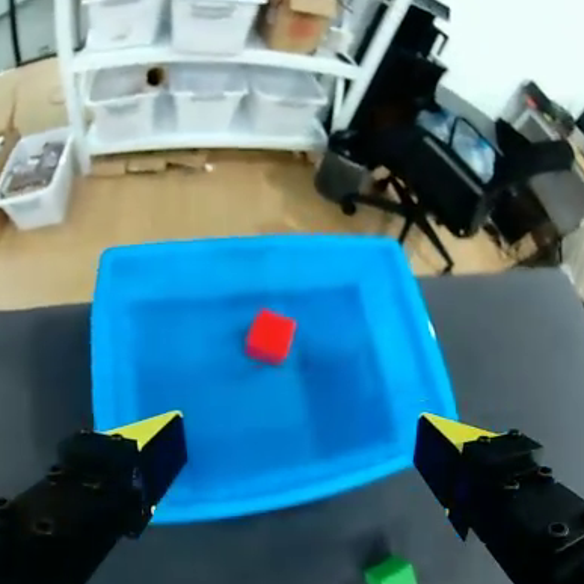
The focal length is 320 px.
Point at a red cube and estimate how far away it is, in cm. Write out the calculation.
Location: (272, 331)
Edges: (249, 330), (291, 344)
Apparent size = sqrt((291 - 249)^2 + (344 - 330)^2) = 44 px
Physical size: about 3.1 cm
Distance = focal length * physical size / apparent size = 320 * 3.1 / 44 = 22.5 cm
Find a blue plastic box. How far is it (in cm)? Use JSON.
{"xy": [311, 427], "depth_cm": 23.7}
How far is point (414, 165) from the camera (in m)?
0.936
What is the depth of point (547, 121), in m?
1.508
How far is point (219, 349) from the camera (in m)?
0.243
